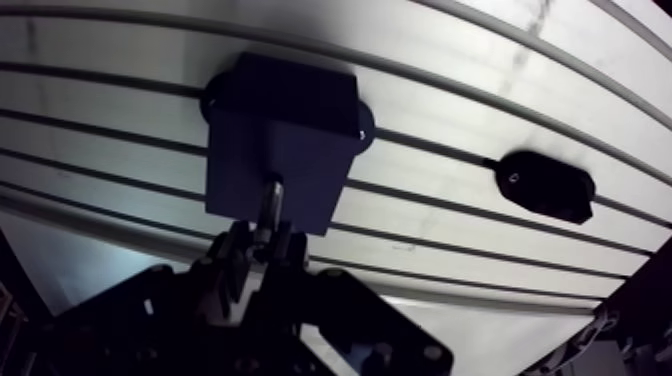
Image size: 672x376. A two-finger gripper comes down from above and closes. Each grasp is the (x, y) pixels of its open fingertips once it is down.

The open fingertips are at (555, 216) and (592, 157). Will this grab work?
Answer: Yes

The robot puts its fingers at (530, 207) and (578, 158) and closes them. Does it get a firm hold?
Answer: Yes

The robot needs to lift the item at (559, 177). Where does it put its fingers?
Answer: [[533, 215], [570, 147]]

